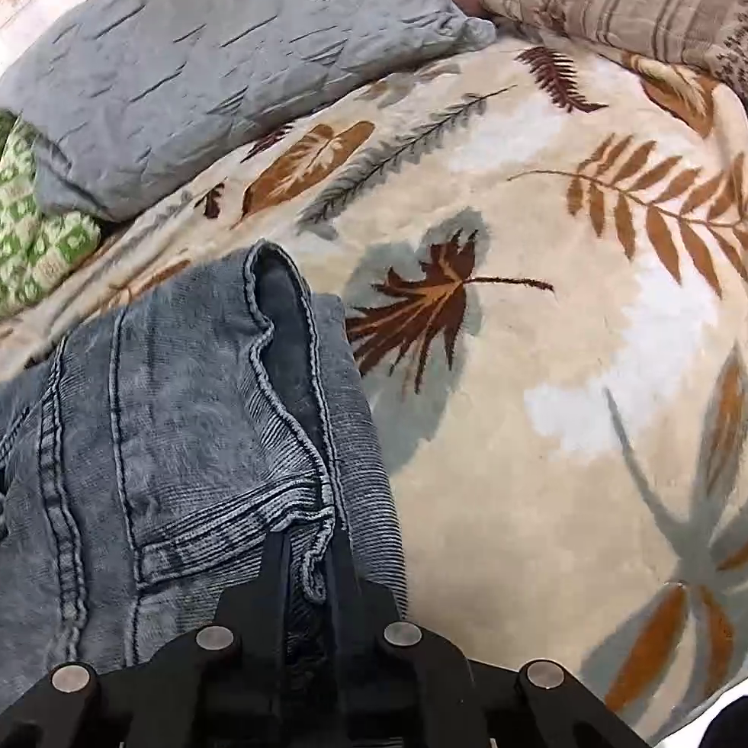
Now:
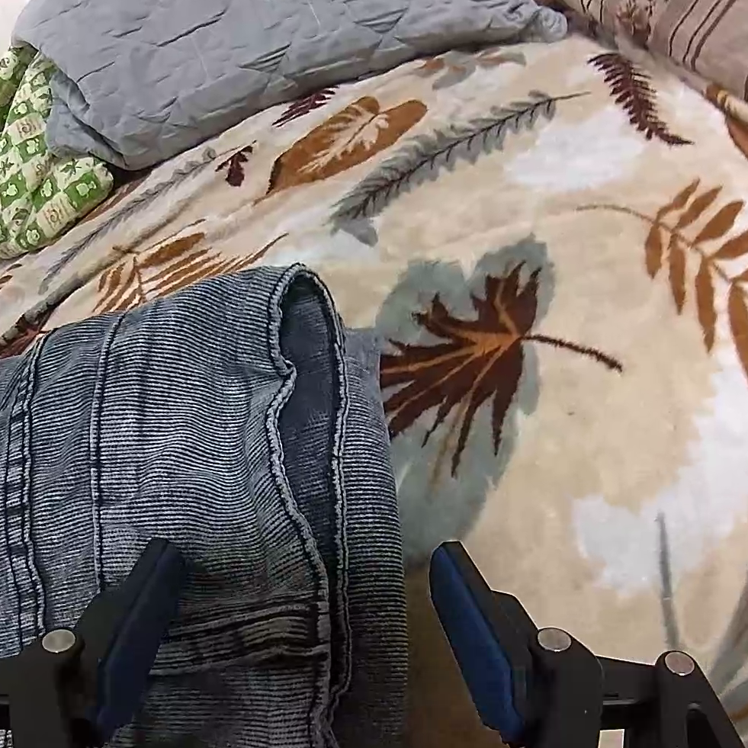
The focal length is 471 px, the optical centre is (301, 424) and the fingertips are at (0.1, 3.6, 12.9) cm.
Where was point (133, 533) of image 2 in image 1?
[151, 460]
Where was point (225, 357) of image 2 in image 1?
[214, 321]
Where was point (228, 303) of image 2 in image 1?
[213, 280]
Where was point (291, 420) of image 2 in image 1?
[274, 359]
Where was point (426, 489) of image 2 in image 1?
[396, 406]
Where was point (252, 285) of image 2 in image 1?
[229, 263]
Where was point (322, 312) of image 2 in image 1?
[288, 276]
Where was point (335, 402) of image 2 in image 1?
[308, 338]
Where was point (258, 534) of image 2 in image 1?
[257, 443]
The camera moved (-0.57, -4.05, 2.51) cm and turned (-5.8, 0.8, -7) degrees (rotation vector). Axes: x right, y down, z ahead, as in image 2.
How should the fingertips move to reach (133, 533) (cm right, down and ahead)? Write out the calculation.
Same point in image 1: (151, 460)
Lens distortion: small
With the camera's turn undone = (151, 460) rotated by (5.8, -0.8, 7) degrees = (143, 393)
Disparity in y = 393 - 533 = -140 px
Pixels from centre = 393 - 424 = -31 px
Depth = (focal length * move down - pixels from centre * move ahead) / disparity = (471 * (-4.05) - (-31) * 2.51) / (-140) = (-1907.55 - (-77.81)) / (-140) = -1829.74 / (-140) = 13.1 cm
Right of the camera ≈ -5.0 cm
Down from the camera ≈ 3.2 cm
From the fingertips = (right, down, depth) - fingertips = (-5.0, 3.2, 13.1) - (0.1, 3.6, 12.9) = (-5.1, -0.4, 0.2) cm
Would the fingertips close on that exact spot? no
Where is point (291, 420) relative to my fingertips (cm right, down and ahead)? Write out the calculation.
Same point in image 1: (274, 359)
Lens distortion: small
With the camera's turn undone = (274, 359) rotated by (5.8, -0.8, 7) degrees = (278, 306)
Disparity in y = 306 - 420 = -114 px
Pixels from centre = 306 - 424 = -118 px
Depth = (focal length * move down - pixels from centre * move ahead) / disparity = (471 * (-4.05) - (-118) * 2.51) / (-114) = (-1907.55 - (-296.18)) / (-114) = -1611.37 / (-114) = 14.1 cm
Right of the camera = (x - centre x) * depth / focal length = (291 - 301) * 14.1 / 471 = -0.3 cm
Down from the camera = (y - centre y) * depth / focal length = (420 - 424) * 14.1 / 471 = -0.1 cm
From the fingertips = (right, down, depth) - fingertips = (-0.3, -0.1, 14.1) - (0.1, 3.6, 12.9) = (-0.4, -3.7, 1.2) cm
Would the fingertips close on that exact spot? no
